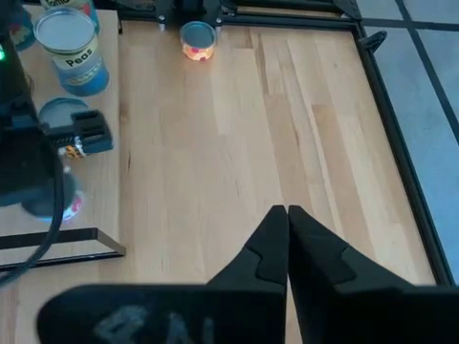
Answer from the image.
Q: Estimate the small can's real width, not how big it looks in the image. [centimetres] Leave out the unit.
A: 6.4
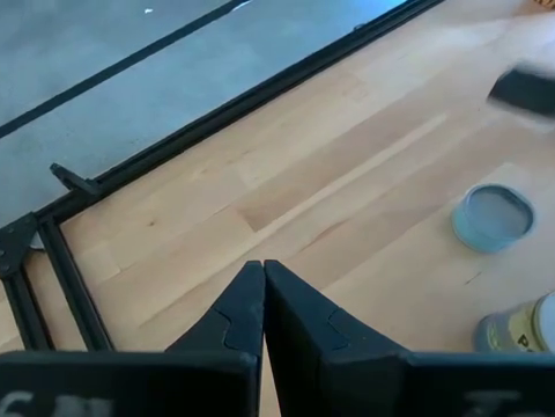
Q: Estimate the blue-grey can at pixel (493, 217)'s real width, not how big it looks in the image. [centimetres] Leave out the unit.
A: 7.4
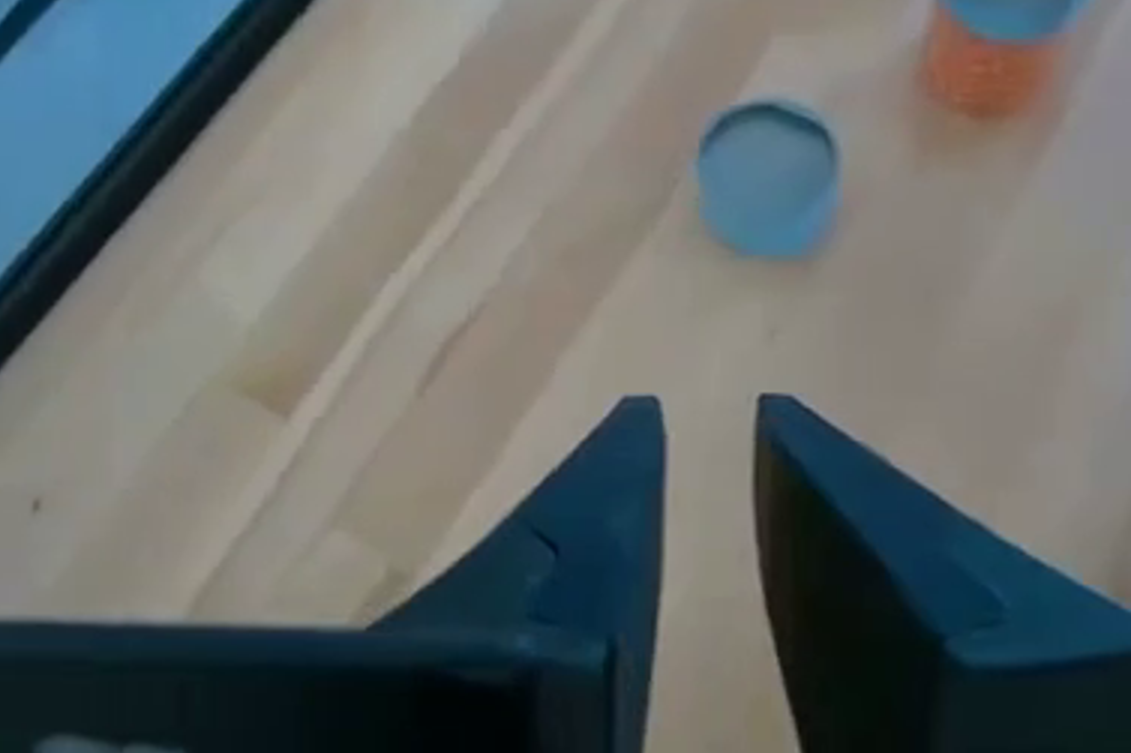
Q: Estimate the grey-topped can at pixel (769, 184)'s real width, not how big it looks in the image. [centimetres] Leave out the unit.
A: 6.1
